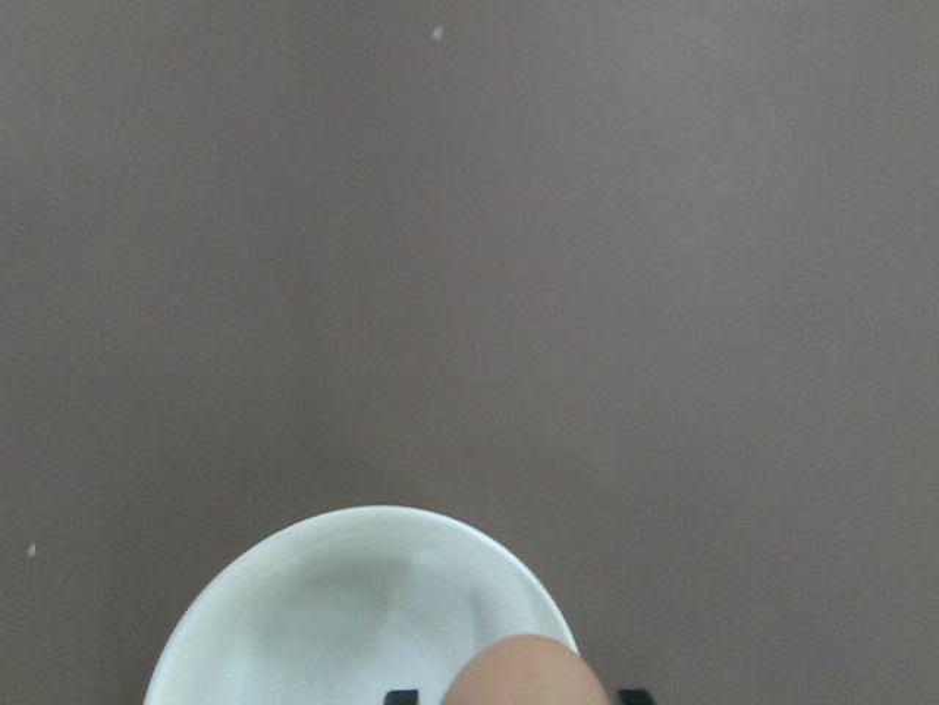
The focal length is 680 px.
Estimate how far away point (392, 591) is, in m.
0.229
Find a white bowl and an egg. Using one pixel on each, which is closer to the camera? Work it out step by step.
White bowl: pixel (360, 602), depth ≈ 22.7 cm
Egg: pixel (525, 669), depth ≈ 16.1 cm
Depths: 16.1 < 22.7
Closer to the camera: egg
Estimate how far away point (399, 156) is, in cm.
26.8
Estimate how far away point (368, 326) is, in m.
0.252
